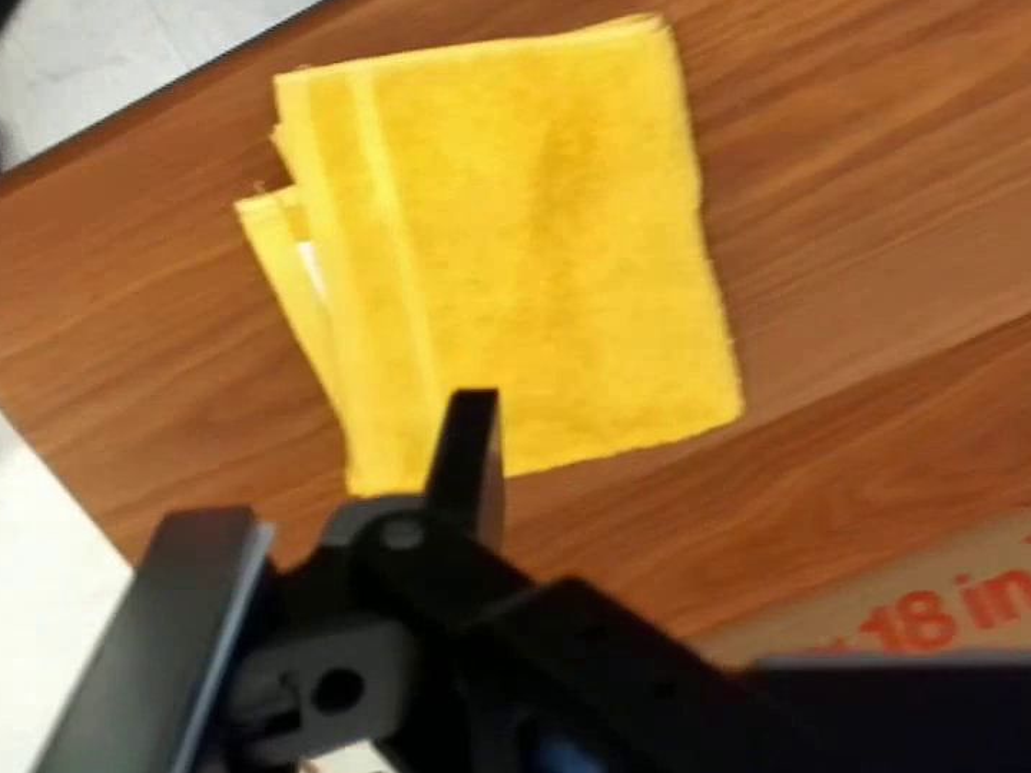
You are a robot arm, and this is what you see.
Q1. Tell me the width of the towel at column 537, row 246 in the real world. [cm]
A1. roughly 17.4 cm

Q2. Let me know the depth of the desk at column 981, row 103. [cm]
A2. roughly 42.4 cm

